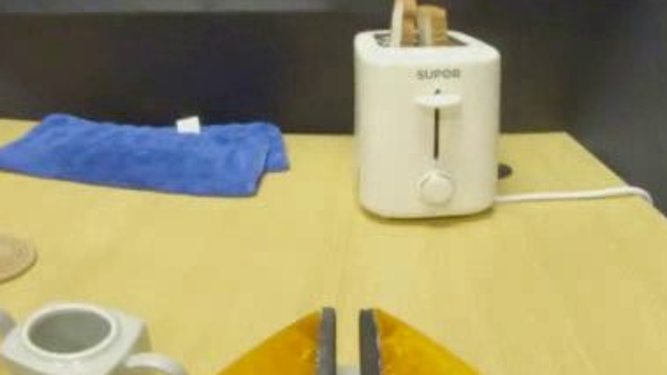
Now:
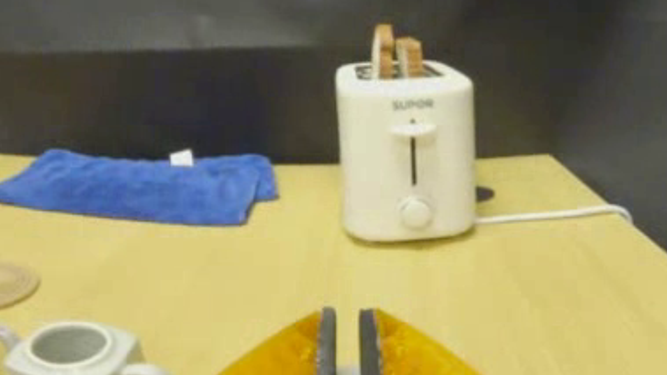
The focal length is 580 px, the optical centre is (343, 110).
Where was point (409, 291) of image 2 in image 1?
[426, 272]
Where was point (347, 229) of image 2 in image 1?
[363, 204]
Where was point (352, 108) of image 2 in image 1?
[373, 76]
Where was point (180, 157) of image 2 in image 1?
[186, 124]
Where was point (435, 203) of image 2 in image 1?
[457, 178]
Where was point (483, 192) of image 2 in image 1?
[503, 169]
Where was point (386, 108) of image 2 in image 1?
[409, 77]
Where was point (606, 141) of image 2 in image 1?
[626, 122]
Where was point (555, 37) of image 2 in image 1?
[578, 12]
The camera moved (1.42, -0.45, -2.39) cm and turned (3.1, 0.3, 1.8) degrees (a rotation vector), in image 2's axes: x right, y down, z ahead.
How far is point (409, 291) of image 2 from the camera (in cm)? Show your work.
In image 1: (426, 272)
Lens distortion: too large to triangulate
Depth ≈ 42.9 cm
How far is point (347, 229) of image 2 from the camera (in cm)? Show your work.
In image 1: (363, 204)
Lens distortion: too large to triangulate
Depth ≈ 55.1 cm
